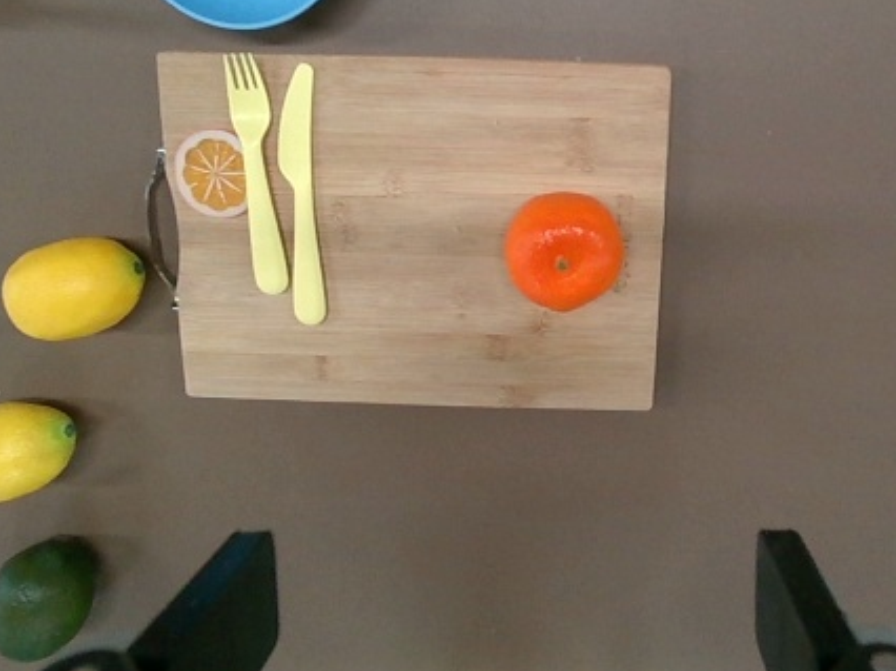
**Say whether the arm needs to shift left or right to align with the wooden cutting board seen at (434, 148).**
The wooden cutting board seen at (434, 148)? left.

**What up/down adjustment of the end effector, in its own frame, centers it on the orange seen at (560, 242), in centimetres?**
Go 3.2 centimetres up.

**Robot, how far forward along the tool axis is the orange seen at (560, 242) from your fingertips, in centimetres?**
32.6 centimetres or so.

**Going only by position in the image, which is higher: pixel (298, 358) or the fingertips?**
Pixel (298, 358) is higher in the image.

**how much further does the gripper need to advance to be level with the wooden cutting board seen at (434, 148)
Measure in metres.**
0.375 metres or so.

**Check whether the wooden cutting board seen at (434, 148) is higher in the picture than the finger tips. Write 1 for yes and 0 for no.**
1.

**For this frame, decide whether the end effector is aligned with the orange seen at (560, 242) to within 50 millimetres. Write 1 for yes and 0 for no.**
1

